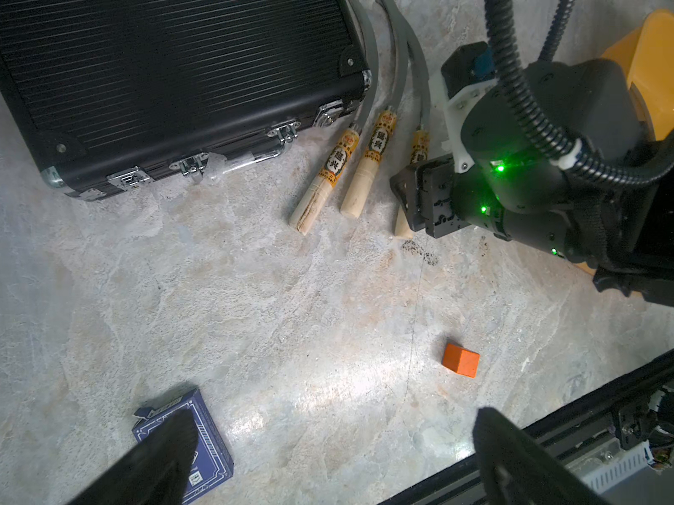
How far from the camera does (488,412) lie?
8.9cm

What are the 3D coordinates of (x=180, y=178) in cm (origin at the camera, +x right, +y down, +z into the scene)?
(-16.3, -7.2, 29.5)

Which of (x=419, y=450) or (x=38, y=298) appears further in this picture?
(x=419, y=450)

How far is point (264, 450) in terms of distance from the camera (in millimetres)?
314

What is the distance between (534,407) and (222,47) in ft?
1.891

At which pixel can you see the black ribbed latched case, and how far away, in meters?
(175,79), 0.239 meters

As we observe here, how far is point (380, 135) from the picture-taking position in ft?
1.098

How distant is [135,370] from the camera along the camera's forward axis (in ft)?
0.923

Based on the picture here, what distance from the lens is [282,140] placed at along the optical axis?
291 mm

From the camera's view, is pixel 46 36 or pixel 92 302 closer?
pixel 46 36

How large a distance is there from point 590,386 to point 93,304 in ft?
2.242

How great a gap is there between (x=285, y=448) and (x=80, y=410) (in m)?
0.208

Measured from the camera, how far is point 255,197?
31.6 cm

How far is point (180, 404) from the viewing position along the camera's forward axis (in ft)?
0.904

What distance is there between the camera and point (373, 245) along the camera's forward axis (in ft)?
1.161

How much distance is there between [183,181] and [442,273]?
1.077ft

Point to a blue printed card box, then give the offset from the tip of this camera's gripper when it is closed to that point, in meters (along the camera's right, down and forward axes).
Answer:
(210,446), offset (-0.127, 0.131, 0.187)

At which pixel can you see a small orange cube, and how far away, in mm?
(460, 360), 356 mm

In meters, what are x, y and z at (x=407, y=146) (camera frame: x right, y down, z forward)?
(0.090, -0.127, 0.368)

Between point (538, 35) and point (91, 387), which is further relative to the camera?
point (538, 35)
